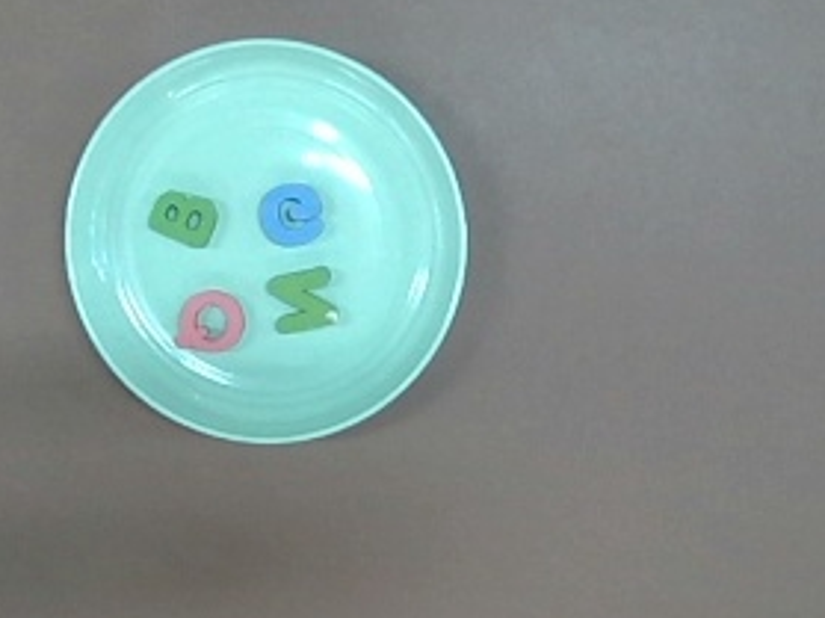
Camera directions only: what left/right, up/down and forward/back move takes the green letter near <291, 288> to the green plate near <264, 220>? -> left: 1.3 centimeters, then up: 3.4 centimeters, then back: 0.5 centimeters
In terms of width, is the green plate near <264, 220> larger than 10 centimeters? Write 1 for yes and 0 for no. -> 1
